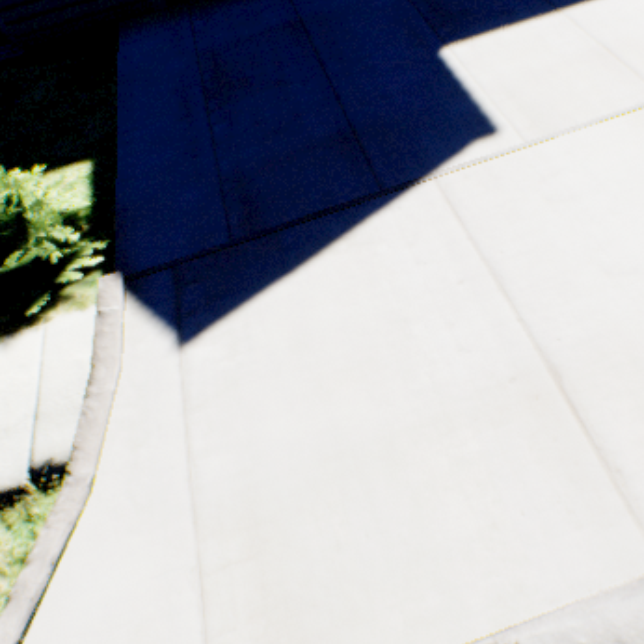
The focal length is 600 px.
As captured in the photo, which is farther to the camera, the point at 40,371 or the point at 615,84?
the point at 615,84

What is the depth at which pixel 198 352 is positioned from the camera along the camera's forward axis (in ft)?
13.5

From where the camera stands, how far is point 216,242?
484 cm

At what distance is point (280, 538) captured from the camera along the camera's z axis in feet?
10.5

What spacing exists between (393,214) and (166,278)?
1.79 m

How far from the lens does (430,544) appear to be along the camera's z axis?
2951 mm

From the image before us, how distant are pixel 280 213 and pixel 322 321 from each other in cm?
129

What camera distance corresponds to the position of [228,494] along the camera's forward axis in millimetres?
3429

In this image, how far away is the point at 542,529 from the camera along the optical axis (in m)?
2.83

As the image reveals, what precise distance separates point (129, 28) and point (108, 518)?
260 inches

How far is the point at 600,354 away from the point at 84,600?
3.04 meters

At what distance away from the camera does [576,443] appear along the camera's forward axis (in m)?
3.01

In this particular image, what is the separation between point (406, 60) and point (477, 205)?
237 centimetres

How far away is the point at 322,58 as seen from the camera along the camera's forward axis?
6261 mm

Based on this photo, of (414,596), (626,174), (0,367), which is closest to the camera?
(414,596)

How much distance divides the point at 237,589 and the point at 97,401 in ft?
5.17

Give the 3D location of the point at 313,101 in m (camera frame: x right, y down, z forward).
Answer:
(-0.05, -2.16, 5.78)

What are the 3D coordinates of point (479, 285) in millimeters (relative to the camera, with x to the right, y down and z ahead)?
(1049, -246, 3808)

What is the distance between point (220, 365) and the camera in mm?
3984

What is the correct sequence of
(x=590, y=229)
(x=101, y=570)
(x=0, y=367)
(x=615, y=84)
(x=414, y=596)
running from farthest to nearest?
(x=615, y=84) > (x=0, y=367) > (x=590, y=229) > (x=101, y=570) > (x=414, y=596)

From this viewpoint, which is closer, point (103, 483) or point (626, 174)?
point (103, 483)

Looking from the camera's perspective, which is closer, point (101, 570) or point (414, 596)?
point (414, 596)

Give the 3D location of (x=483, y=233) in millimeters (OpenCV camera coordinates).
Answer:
(1164, -640, 4112)
